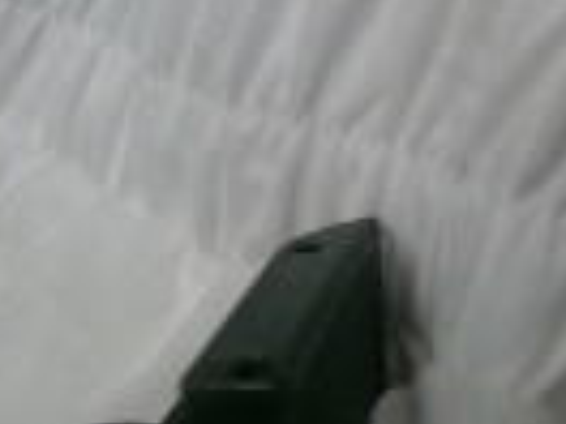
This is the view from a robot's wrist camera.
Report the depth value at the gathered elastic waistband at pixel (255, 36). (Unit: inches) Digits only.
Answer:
4.9
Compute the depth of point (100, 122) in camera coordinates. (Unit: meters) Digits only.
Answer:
0.141
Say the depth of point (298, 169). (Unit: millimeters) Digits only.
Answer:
116
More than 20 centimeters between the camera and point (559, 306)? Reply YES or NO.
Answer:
NO
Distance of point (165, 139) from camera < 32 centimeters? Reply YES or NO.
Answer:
YES
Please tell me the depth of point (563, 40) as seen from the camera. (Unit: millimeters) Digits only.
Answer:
90
